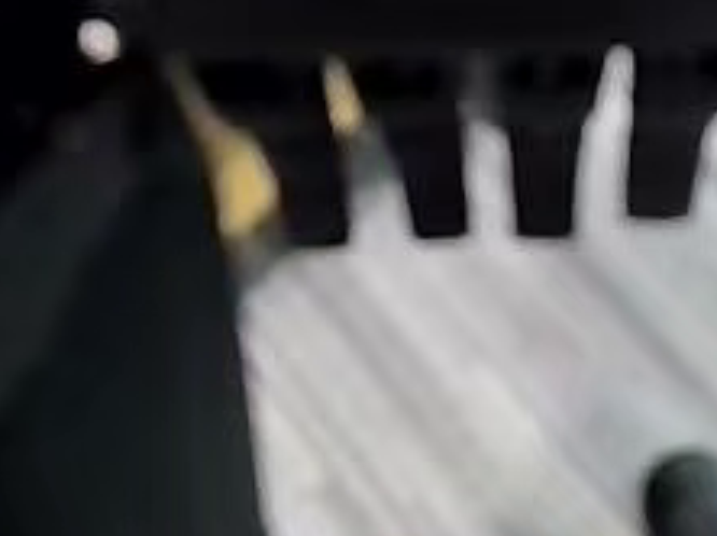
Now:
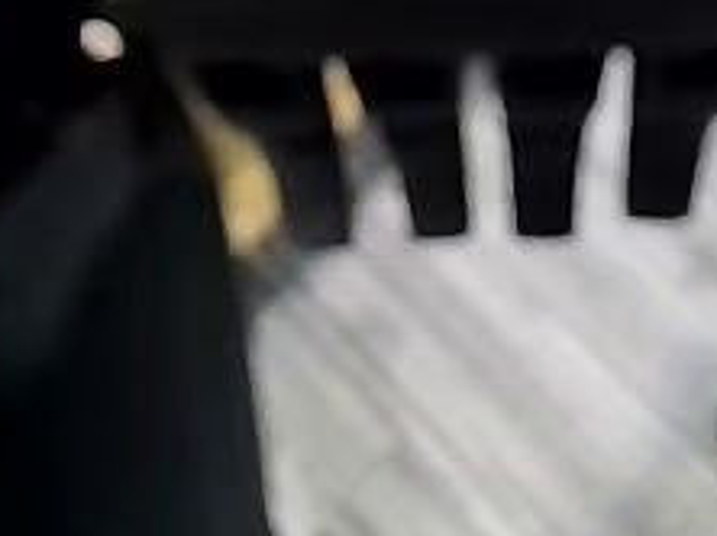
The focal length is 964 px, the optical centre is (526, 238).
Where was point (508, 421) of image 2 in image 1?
[436, 467]
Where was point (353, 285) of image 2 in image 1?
[298, 316]
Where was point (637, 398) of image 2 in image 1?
[562, 458]
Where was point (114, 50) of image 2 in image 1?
on the gripper
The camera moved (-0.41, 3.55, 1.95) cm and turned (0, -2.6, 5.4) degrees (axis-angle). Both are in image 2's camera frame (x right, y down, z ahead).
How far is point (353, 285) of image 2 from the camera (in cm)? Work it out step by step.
Match in image 1: (298, 316)
Lens distortion: small
Without the rotation = (298, 316) rotated by (0, 2.6, -5.4) degrees = (352, 334)
Disparity in y = 334 − 285 = 49 px
Pixels from centre = 334 − 238 = 96 px
Depth = (focal length × move down − pixels from centre × move ahead) ÷ disparity = (964 × 3.55 − 96 × 1.95) ÷ 49 = (3422.2 − 187.2) ÷ 49 = 3235 ÷ 49 = 66.0 cm
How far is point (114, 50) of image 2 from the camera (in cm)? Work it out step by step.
Match in image 1: it moves with the camera, so can't triangulate
Depth by eye ≈ 6.9 cm
